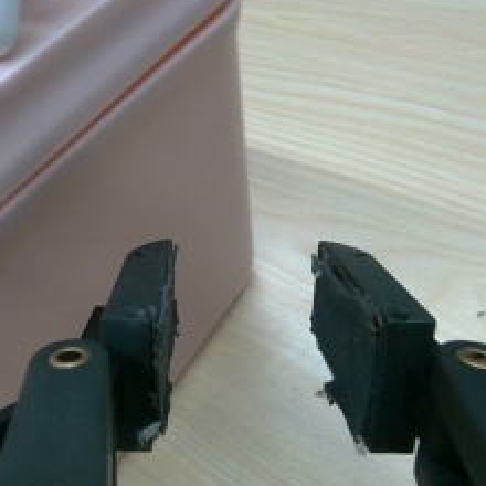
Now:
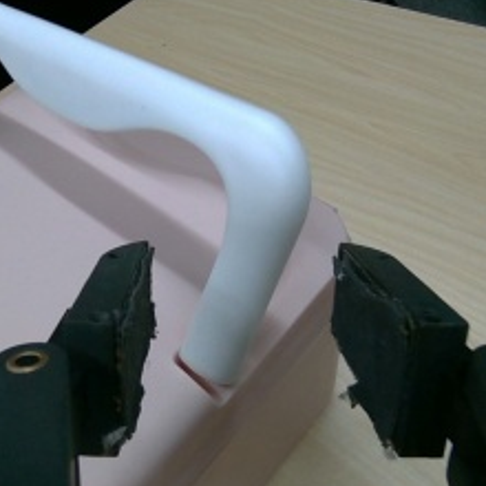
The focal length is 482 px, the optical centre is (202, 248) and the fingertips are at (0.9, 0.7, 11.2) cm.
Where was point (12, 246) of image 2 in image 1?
out of view
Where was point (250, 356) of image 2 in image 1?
[44, 23]
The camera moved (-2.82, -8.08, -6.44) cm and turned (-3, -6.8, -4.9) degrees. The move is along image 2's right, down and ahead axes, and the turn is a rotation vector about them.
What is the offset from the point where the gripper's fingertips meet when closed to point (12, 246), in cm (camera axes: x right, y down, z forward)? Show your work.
Match in image 1: out of view, so can't triangulate
Estimated depth ≈ 18.8 cm
Right of the camera = (x - centre x) * depth / focal length = (12 - 202) * 18.8 / 482 = -7.4 cm
Down from the camera = (y - centre y) * depth / focal length = (246 - 248) * 18.8 / 482 = -0.1 cm
Offset = (right, down, depth) - fingertips = (-7.4, -0.1, 18.8) - (0.9, 0.7, 11.2) = (-8.3, -0.8, 7.6) cm
Between the fingers? no
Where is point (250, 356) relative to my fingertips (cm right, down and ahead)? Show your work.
Match in image 1: (44, 23)
Lens distortion: small
With the camera's turn undone = (44, 23) rotated by (3, 6.8, 4.9) degrees = (122, -12)
Shift in y = -12 - 356 = -368 px
Pixels from centre = -12 - 248 = -260 px
Depth = (focal length * move down - pixels from centre * move ahead) / shift = (482 * (-8.08) - (-260) * (-6.44)) / (-368) = (-3894.56 - 1674.4) / (-368) = -5568.96 / (-368) = 15.1 cm
Right of the camera = (x - centre x) * depth / focal length = (250 - 202) * 15.1 / 482 = 1.5 cm
Down from the camera = (y - centre y) * depth / focal length = (356 - 248) * 15.1 / 482 = 3.4 cm
Offset = (right, down, depth) - fingertips = (1.5, 3.4, 15.1) - (0.9, 0.7, 11.2) = (0.6, 2.7, 3.9) cm
Between the fingers? no
